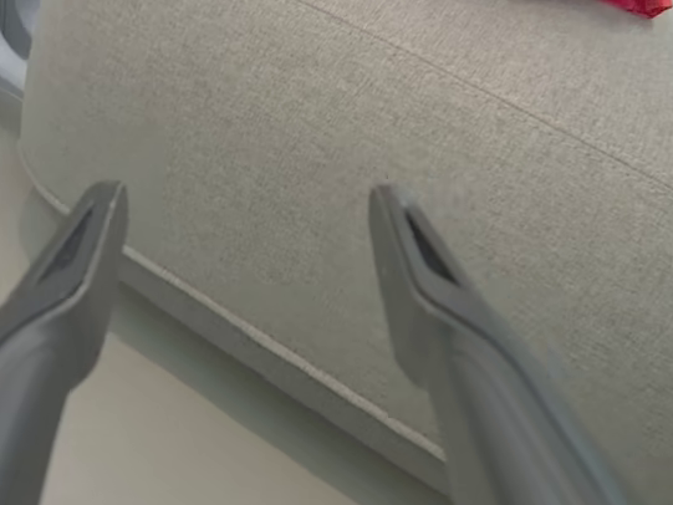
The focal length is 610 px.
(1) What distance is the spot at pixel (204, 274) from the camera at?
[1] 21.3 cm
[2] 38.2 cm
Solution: 2
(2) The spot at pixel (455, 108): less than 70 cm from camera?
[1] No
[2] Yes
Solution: 2
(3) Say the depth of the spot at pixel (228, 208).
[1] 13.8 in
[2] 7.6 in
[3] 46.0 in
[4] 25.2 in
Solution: 1
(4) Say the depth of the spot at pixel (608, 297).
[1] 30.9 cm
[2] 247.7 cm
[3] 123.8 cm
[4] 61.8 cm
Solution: 1
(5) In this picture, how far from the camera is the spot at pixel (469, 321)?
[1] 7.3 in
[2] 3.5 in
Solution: 2
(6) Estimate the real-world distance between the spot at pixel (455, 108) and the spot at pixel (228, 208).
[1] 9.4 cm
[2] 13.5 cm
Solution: 2
